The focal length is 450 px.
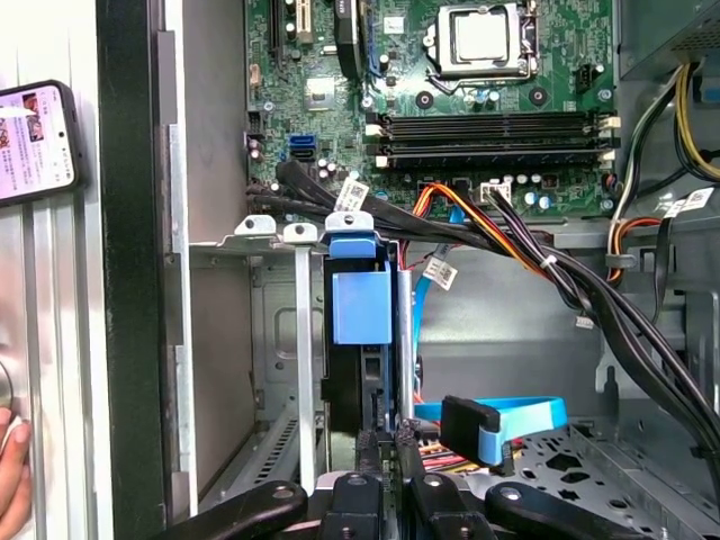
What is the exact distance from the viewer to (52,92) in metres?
0.311

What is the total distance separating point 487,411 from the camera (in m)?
0.108

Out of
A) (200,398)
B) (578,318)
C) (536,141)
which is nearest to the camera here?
(200,398)

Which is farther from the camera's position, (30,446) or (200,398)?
(30,446)

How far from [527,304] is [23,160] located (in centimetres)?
37.3

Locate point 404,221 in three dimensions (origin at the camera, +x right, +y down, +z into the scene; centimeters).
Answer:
(2.3, -2.8, 23.3)

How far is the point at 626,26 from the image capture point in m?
0.293

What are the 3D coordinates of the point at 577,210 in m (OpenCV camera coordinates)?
(0.144, -0.043, 0.294)

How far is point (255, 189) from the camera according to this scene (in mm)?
274

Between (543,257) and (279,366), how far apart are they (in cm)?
19.0

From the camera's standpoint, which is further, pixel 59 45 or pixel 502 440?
pixel 59 45

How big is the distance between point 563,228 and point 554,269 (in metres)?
0.080

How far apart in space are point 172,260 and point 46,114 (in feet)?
0.822

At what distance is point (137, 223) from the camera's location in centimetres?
14.6

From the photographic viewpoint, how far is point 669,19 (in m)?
0.249

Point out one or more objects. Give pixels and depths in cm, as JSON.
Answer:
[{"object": "disk", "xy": [362, 322], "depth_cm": 16.1}, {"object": "phone", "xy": [34, 141], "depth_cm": 31.3}]

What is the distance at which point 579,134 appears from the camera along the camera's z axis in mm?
285

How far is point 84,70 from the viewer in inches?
12.74
